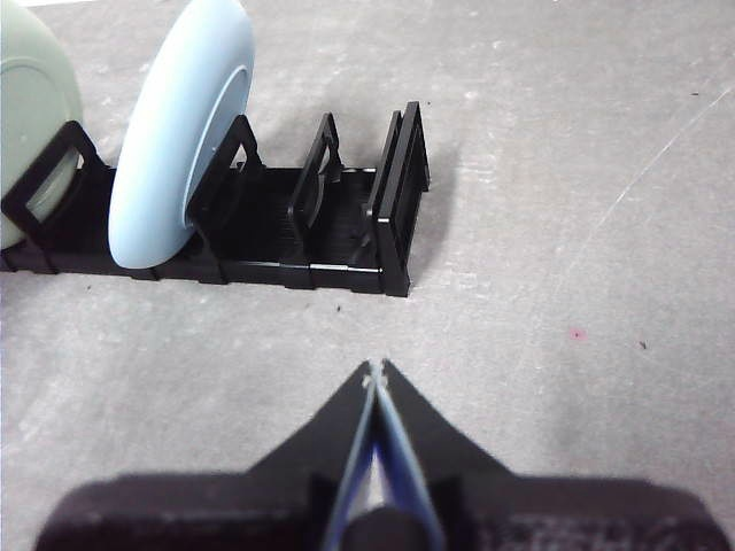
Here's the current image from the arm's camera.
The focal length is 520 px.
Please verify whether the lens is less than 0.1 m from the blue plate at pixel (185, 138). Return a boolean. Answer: false
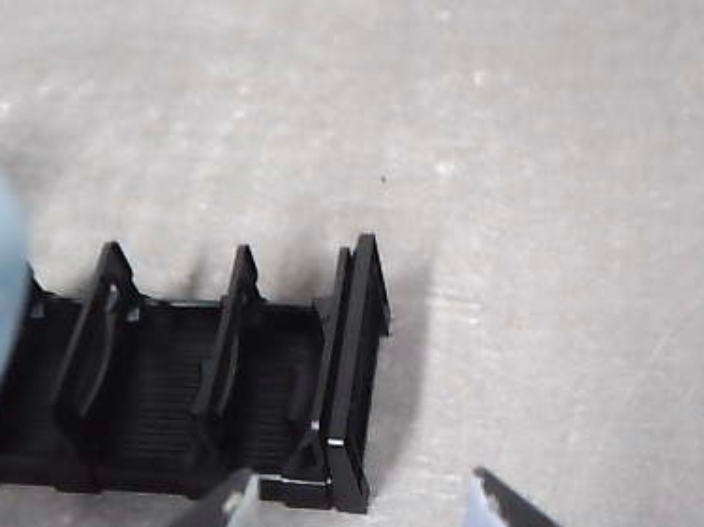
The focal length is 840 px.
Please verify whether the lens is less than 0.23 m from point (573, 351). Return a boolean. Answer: false
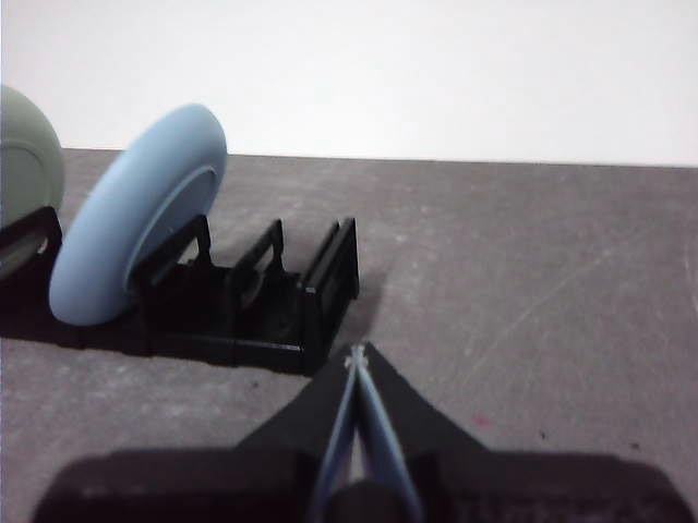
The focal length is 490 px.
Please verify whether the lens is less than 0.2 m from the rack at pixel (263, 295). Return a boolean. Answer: false
